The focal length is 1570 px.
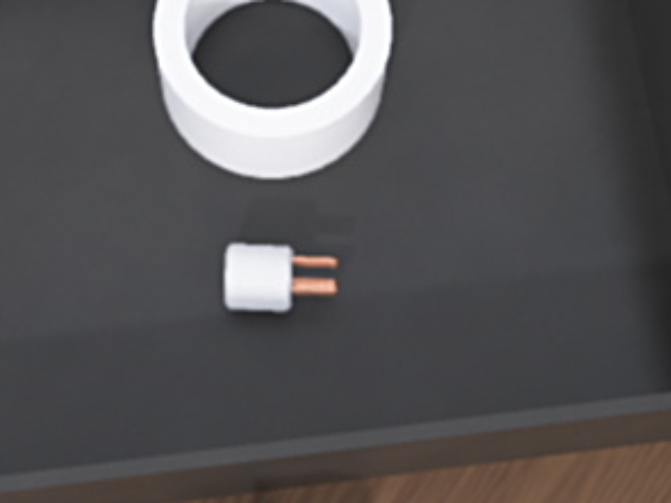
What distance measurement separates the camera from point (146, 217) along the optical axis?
688mm

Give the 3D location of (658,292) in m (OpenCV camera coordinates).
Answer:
(0.138, 0.018, 0.687)

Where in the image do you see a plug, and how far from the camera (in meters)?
(269, 278), 0.649 meters

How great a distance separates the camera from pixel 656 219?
2.287ft

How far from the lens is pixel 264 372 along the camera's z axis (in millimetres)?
669

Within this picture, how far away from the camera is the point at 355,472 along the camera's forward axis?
0.640 metres

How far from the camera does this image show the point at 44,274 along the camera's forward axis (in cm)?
67.8

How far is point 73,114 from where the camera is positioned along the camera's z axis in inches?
27.61

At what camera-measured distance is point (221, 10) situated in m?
0.717

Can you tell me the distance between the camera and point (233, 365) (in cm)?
66.9

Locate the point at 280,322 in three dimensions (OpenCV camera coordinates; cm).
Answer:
(-2.4, 3.0, 67.6)
